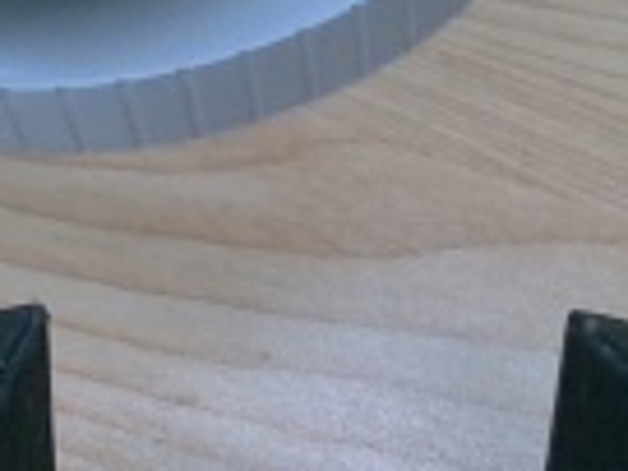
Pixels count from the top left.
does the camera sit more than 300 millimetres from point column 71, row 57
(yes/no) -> No.
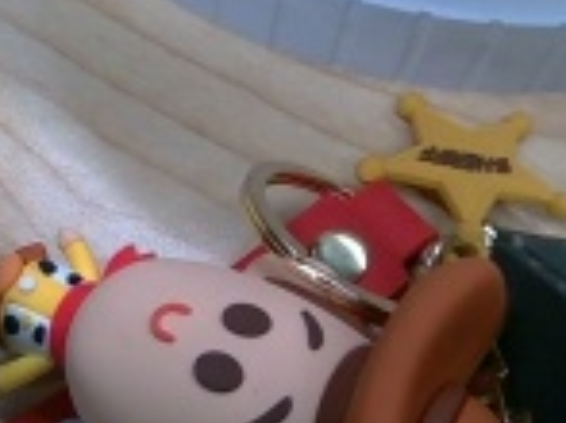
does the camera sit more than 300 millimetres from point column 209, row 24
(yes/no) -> No.
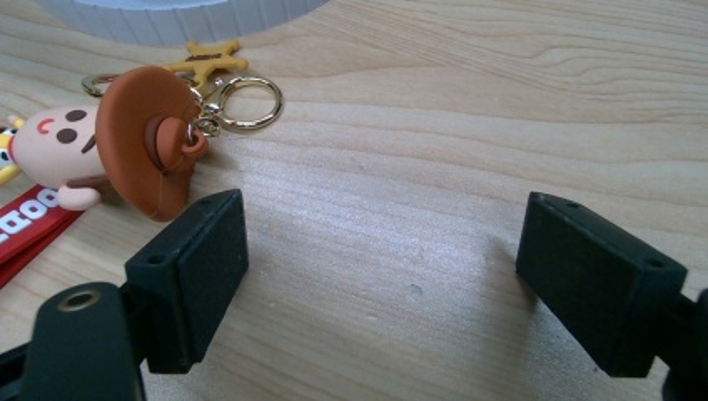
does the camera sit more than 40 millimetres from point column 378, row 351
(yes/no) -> Yes.
